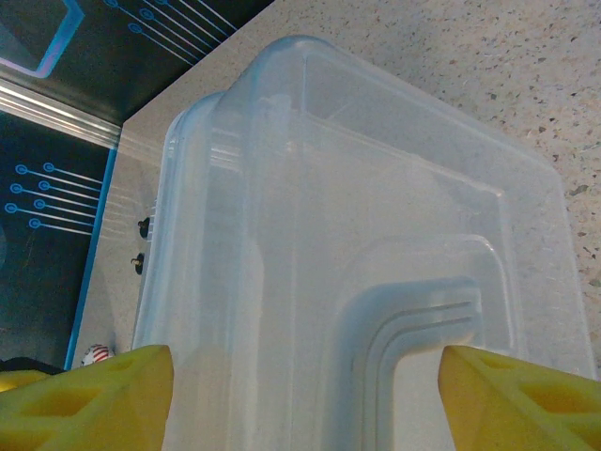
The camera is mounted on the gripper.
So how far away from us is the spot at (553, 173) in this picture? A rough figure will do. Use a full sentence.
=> From where the picture was taken, the spot at (553, 173) is about 18 centimetres away.
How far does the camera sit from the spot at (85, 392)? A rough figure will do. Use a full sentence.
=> From the lens, the spot at (85, 392) is about 7 centimetres away.
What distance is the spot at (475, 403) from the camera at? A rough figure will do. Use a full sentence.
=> Seen from the camera, the spot at (475, 403) lies at a depth of 8 centimetres.
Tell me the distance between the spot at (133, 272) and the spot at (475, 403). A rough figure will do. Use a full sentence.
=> The real-world distance between the spot at (133, 272) and the spot at (475, 403) is approximately 52 centimetres.
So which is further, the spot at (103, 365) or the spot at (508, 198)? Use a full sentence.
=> When the spot at (103, 365) and the spot at (508, 198) are compared by camera distance, the farther is the spot at (508, 198).
